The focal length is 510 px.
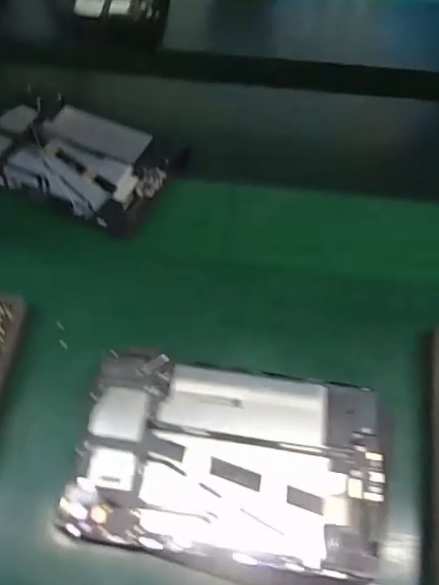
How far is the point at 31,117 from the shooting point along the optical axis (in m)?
0.63

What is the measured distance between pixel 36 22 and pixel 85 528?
0.91 meters

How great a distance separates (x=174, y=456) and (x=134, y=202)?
0.941ft

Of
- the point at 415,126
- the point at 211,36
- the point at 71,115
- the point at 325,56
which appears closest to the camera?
the point at 71,115

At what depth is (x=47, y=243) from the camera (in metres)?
0.54

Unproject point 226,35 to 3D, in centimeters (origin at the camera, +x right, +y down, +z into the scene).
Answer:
(1.7, -66.8, 133.2)

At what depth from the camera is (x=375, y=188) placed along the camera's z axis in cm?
122.1

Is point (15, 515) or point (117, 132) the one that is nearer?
point (15, 515)

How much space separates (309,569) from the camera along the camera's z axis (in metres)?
0.37

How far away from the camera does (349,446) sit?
41.5cm

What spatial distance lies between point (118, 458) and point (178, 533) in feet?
0.24

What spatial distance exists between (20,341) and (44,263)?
0.10 metres

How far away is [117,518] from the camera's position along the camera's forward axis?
38.3 cm

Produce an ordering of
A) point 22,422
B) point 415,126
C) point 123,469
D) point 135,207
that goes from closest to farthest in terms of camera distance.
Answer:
point 123,469 → point 22,422 → point 135,207 → point 415,126

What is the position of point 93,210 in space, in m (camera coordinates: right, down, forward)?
(-0.139, -0.090, 0.561)

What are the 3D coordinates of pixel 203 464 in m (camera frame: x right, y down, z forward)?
(-0.013, 0.137, 0.406)

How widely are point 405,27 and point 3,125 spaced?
1210 millimetres

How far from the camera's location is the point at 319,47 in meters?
1.49

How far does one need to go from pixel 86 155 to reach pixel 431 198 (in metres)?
0.86

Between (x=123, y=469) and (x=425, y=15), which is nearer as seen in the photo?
(x=123, y=469)

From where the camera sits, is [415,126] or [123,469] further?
[415,126]

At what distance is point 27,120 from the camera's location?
62.4 cm

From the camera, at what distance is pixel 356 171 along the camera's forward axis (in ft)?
4.02
